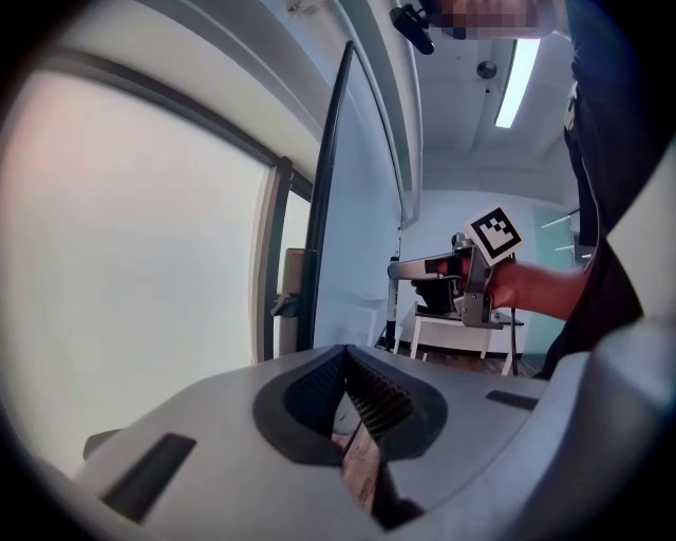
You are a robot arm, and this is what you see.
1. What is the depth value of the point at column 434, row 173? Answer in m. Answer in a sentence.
It's about 2.121 m away.
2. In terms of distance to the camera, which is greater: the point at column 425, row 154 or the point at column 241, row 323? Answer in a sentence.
The point at column 425, row 154 is the farther one.
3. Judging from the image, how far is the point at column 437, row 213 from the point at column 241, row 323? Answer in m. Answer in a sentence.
That's roughly 2.651 m.
